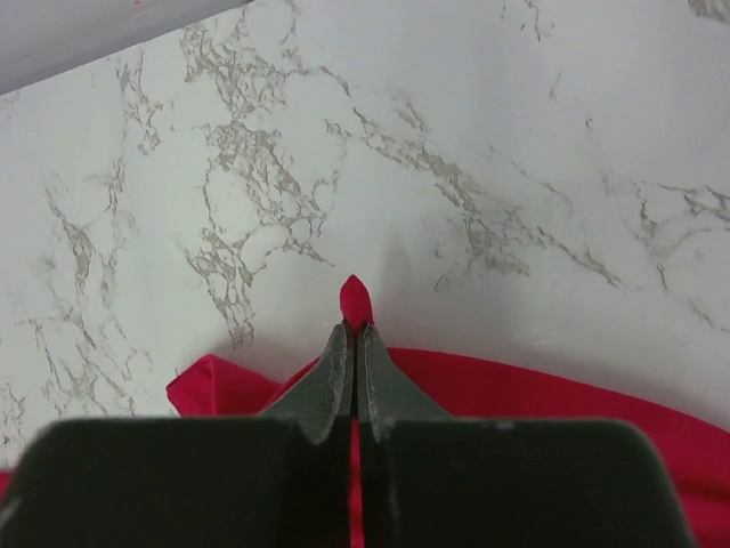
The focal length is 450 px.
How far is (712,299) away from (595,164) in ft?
0.181

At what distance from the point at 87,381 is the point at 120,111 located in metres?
0.128

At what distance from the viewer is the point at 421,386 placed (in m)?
0.159

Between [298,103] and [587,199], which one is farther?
[298,103]

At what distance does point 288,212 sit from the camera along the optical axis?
0.586 feet

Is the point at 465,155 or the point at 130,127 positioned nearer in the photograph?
the point at 465,155

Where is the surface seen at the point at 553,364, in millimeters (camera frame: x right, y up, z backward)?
(65, -31, -152)

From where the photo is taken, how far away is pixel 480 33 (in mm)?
155

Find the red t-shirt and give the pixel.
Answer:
(548, 394)

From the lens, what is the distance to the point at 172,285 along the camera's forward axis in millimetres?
196

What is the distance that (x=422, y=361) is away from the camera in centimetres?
16.0

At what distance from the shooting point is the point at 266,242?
0.597 ft

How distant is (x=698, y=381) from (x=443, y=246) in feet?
0.302

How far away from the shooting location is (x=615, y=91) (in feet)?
0.471

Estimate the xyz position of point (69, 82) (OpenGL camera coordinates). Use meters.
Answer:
(-0.139, 0.091, -0.209)

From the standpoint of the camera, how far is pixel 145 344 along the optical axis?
20.2cm

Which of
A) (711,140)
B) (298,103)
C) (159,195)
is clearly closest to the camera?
(711,140)

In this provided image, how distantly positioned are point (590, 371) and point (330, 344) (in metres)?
0.090
